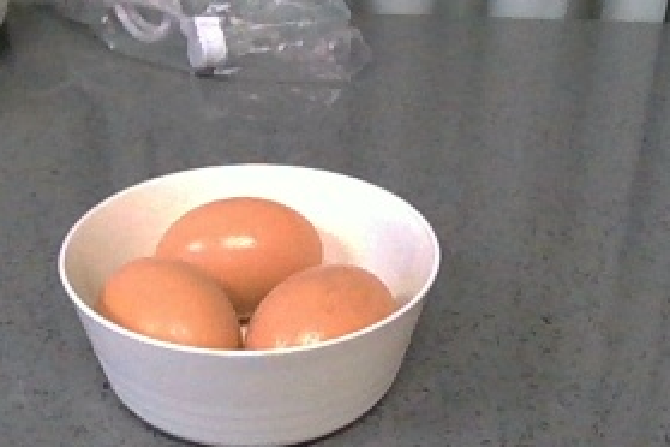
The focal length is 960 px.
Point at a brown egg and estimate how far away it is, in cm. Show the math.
Location: (322, 301)
Endpoints: (247, 328), (381, 283)
Apparent span = √((381 - 247)² + (328 - 283)²) = 141 px
True span ≈ 4.3 cm
Distance = focal length × true span / apparent span = 960 × 4.3 / 141 = 29.3 cm
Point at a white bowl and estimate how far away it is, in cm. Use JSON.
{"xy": [282, 397], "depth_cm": 27.0}
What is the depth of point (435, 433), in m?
0.30
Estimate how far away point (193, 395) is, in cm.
27.0
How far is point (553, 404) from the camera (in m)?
0.31
